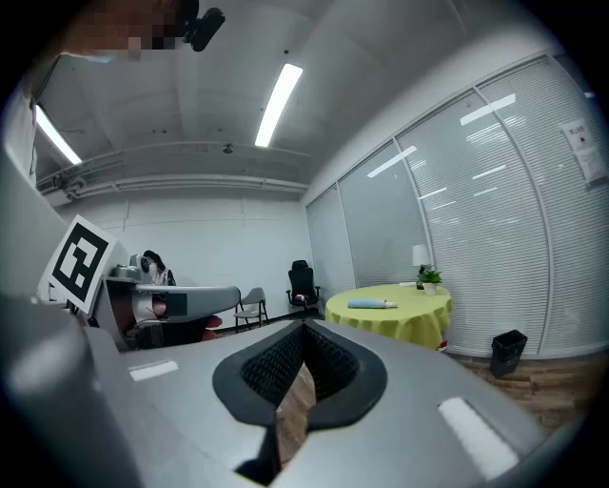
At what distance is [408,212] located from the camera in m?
1.301

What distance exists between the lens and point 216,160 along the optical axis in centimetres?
238.0

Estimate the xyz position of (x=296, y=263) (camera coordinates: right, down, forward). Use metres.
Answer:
(-0.169, 0.361, 2.934)

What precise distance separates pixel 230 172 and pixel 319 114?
6.639ft

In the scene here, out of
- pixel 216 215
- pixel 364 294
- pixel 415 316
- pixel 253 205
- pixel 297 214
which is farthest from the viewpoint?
pixel 297 214

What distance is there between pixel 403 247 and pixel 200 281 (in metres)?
3.116

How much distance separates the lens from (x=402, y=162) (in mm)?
1283

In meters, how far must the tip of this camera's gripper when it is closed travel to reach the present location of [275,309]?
2.918

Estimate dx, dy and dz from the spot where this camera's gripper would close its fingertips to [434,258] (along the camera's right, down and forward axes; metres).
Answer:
(1.242, 0.068, 0.989)

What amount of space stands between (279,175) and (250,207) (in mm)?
984

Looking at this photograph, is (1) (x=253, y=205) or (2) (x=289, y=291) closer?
(2) (x=289, y=291)

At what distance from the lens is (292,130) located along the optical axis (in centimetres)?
221.0

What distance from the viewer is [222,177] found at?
7.105 ft

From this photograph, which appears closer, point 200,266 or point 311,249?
point 200,266

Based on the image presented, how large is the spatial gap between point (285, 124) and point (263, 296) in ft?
9.287

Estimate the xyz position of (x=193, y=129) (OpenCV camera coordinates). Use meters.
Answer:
(-1.844, -1.942, 1.635)

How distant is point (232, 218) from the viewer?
8.694ft

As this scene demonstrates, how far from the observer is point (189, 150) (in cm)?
190.6

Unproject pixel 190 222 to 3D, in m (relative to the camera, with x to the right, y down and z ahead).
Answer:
(-2.150, -0.443, 2.291)

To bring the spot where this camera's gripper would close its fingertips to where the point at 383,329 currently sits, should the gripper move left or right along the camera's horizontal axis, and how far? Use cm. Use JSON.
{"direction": "right", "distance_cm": 41.8}

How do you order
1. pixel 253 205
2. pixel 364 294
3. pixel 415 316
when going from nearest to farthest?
pixel 415 316 < pixel 364 294 < pixel 253 205

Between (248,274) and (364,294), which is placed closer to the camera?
(364,294)

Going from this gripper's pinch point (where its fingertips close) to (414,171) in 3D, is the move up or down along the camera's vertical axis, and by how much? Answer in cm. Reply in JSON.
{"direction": "up", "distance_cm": 83.1}

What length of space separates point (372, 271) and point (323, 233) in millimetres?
1201

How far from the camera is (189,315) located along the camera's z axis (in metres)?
0.100

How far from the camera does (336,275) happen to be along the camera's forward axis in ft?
7.760

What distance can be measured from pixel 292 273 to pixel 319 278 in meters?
0.550
